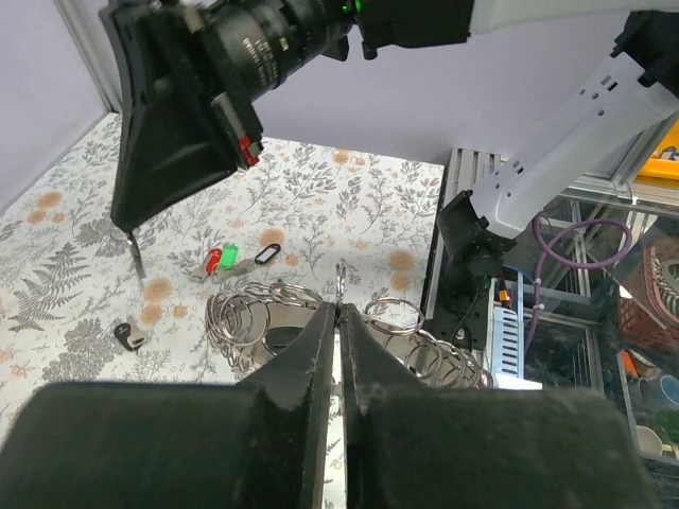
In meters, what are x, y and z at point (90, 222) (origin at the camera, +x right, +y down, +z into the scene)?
(-0.412, -0.062, 0.670)

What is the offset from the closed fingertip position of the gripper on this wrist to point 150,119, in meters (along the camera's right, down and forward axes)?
(-0.103, -0.097, 0.077)

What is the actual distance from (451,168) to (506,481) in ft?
2.51

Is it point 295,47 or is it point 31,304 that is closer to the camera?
point 295,47

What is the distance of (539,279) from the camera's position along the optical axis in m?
0.58

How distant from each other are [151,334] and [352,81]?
0.53 meters

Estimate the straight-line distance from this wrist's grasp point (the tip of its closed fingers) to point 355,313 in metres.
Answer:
0.02

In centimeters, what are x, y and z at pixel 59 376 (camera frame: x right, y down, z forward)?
(-35.3, 14.6, 50.9)

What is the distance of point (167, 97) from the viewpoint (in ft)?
0.73

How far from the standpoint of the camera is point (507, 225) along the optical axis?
458mm

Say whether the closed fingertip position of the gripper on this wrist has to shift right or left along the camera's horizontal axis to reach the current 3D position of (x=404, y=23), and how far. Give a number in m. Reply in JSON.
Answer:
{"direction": "right", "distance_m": 0.042}

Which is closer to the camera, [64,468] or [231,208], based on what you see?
[64,468]

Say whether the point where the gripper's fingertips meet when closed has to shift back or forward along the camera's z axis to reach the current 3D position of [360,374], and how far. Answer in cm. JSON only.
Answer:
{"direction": "back", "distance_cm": 6.6}

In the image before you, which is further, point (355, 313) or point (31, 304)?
point (31, 304)

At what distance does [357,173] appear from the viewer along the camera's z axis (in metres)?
0.74

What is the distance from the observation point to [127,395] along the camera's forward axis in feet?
0.11

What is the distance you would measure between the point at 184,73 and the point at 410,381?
0.21 meters

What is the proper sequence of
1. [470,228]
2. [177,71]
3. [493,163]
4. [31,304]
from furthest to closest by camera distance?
[493,163], [31,304], [470,228], [177,71]

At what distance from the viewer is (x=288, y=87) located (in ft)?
2.52

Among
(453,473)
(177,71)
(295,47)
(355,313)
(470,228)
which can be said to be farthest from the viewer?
(470,228)

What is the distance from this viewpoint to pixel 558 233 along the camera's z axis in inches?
24.95

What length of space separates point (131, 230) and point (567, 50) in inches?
25.79

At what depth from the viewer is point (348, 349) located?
0.10 m

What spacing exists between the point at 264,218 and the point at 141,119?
17.71 inches

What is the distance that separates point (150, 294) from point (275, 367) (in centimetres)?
56.1

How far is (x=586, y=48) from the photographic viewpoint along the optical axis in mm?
598

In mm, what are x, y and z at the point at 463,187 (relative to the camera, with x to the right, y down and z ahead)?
(210, -127, 717)
